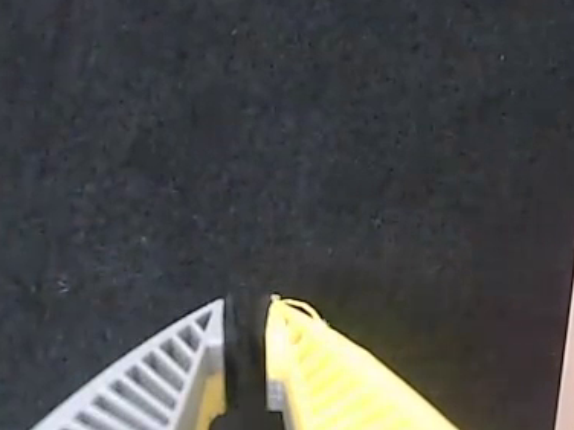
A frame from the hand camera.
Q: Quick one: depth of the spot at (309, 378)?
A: 11.1 centimeters
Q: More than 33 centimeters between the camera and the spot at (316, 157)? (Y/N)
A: N
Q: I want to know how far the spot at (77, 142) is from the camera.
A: 15.4 centimeters
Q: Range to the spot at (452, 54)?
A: 16.4 centimeters
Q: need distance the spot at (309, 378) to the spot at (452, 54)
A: 9.1 centimeters
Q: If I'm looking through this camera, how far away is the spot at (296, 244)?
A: 15.2 centimeters
